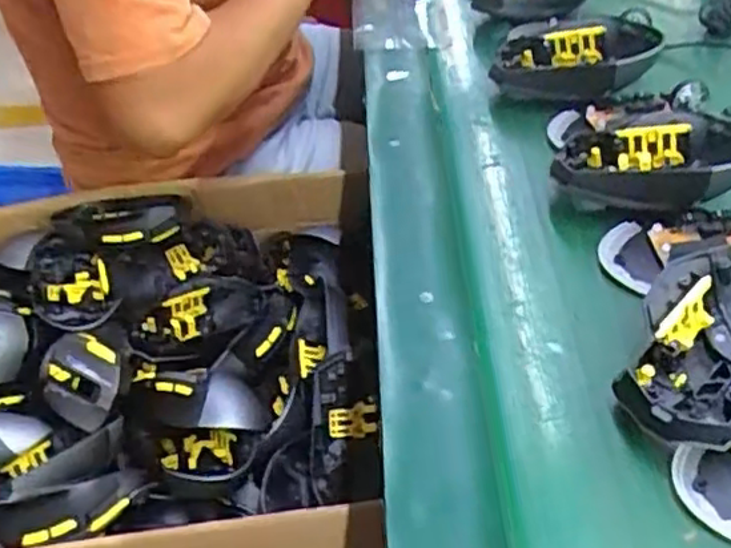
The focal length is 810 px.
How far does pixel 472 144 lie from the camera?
0.539 metres

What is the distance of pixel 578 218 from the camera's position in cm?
47.6

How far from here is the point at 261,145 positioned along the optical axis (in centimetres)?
82.7

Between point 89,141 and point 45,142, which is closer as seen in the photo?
point 89,141

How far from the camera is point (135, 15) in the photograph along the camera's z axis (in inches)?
22.71

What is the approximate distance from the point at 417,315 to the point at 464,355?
37 mm

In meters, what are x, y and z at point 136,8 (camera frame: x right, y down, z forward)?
(-0.161, -0.187, 0.578)

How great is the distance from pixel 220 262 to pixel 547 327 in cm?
40.8

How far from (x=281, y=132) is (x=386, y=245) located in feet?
1.374

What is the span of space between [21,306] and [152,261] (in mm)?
122

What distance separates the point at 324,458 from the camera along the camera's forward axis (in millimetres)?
553

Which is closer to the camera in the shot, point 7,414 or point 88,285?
point 7,414

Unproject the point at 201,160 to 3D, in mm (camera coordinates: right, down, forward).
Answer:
(-164, -114, 820)

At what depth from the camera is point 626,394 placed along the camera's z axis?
36.1 cm

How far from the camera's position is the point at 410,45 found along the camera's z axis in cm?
64.0

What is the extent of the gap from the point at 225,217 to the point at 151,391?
23.6cm

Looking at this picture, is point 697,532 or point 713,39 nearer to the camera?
point 697,532

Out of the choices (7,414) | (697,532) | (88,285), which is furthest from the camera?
(88,285)

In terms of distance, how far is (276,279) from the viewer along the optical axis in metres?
0.796

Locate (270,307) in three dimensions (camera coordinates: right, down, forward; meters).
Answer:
(-0.083, 0.030, 0.715)

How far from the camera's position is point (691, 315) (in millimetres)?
384

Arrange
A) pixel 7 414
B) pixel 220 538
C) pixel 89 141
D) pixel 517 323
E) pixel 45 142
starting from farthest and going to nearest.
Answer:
pixel 45 142
pixel 89 141
pixel 7 414
pixel 220 538
pixel 517 323

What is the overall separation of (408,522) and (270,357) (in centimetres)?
35.9
